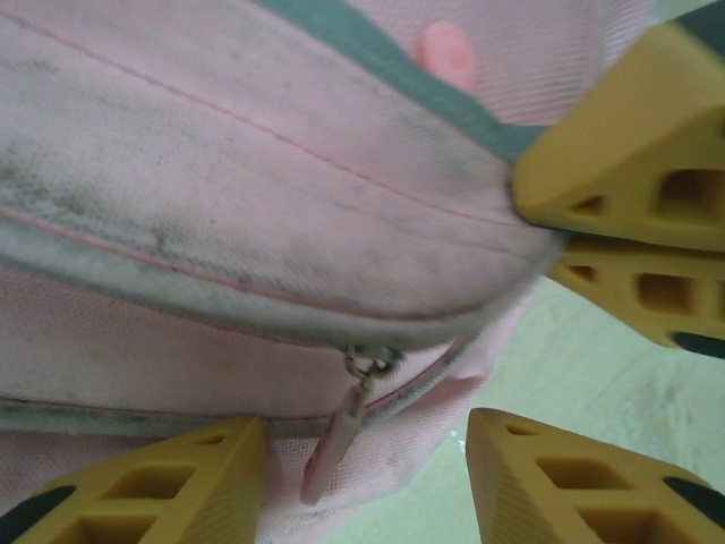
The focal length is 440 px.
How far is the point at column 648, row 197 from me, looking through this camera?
7.2 cm
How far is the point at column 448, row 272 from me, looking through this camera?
8.0 cm
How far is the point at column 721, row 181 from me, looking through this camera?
6.8 cm
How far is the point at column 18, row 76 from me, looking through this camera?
5.9 cm
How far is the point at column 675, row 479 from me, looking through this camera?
6.3 cm
